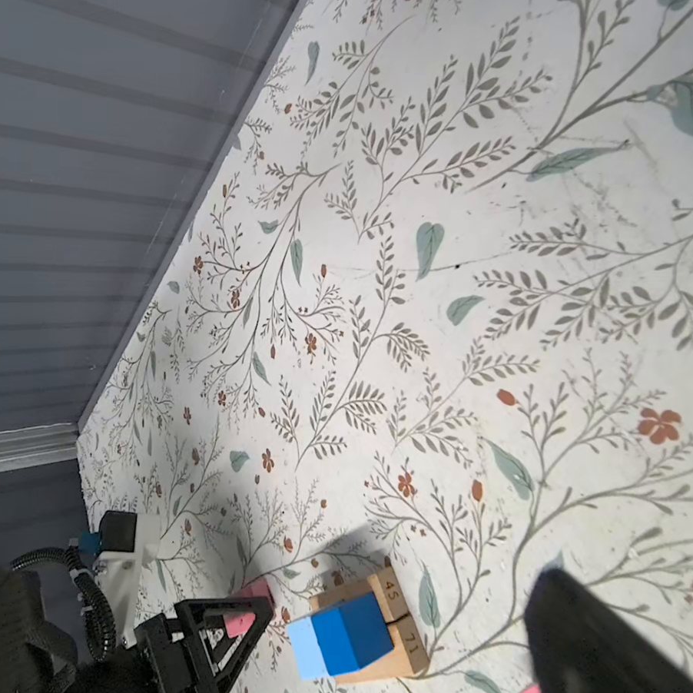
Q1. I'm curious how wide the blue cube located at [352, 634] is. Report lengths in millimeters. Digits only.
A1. 41

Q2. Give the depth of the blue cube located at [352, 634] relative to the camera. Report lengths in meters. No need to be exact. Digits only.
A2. 0.29

